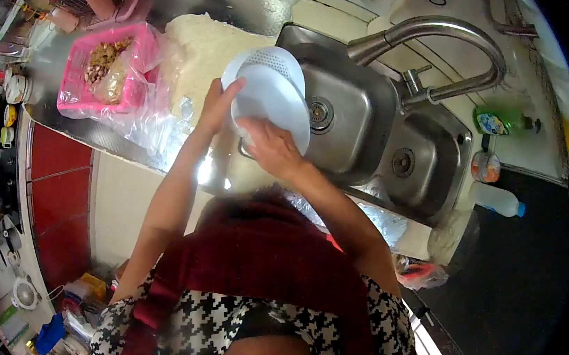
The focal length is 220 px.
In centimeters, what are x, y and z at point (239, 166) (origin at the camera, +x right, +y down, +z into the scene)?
(-10.7, -2.7, 50.4)

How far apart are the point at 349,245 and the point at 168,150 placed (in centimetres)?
46.4

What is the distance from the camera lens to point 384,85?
56.2 centimetres

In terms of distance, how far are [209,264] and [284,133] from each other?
0.768 ft

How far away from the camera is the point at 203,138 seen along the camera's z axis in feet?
1.135

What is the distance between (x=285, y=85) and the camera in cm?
48.5

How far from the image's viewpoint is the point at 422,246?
57.1 cm

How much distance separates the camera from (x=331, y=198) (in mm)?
355

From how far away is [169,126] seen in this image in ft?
1.571

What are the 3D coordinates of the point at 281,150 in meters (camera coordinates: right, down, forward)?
(-0.005, -0.044, 0.342)

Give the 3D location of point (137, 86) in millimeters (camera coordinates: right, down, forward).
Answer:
(-328, -216, 372)

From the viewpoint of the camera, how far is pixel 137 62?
336mm

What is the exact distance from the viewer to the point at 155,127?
449 millimetres

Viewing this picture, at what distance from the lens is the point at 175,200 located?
0.322 meters
